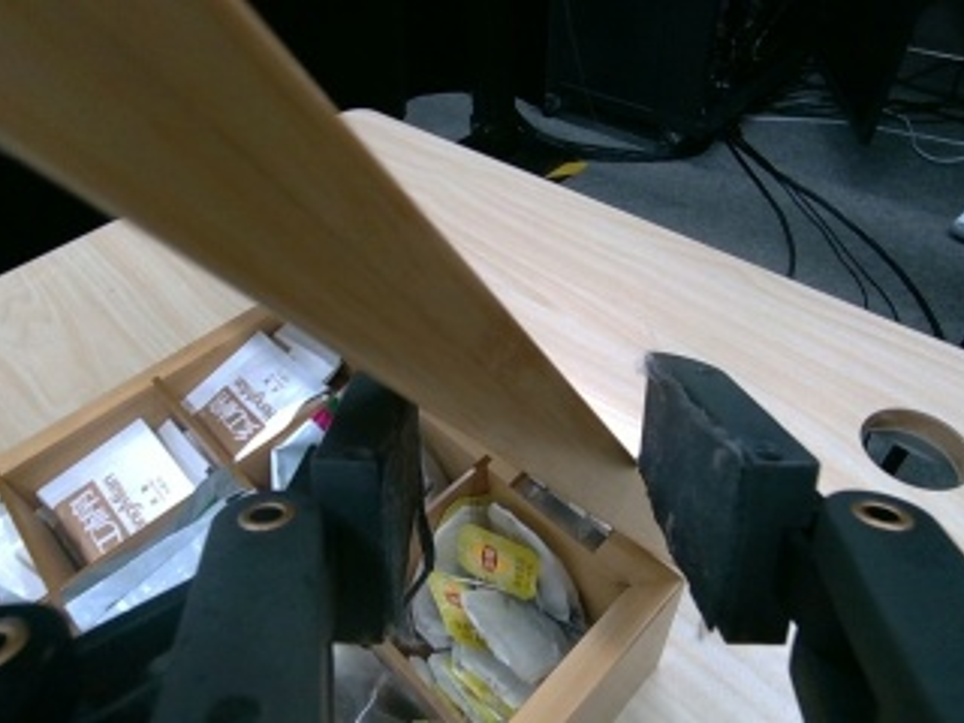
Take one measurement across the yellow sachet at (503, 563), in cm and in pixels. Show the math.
True size ≈ 3.0 cm
Opposite edges: (460, 545), (534, 577)
Size in pixels = √((534 - 460)² + (577 - 545)²) = 81 px
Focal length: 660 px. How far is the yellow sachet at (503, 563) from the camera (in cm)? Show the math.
Distance from the camera = focal length × true size / size in pixels = 660 × 3.0 / 81 = 24.4 cm
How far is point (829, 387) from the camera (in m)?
0.35
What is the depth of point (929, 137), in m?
1.71
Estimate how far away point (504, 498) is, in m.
0.24
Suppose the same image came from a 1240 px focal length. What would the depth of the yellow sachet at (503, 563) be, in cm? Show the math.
Distance from the camera = focal length × true size / size in pixels = 1240 × 3.0 / 81 = 45.9 cm
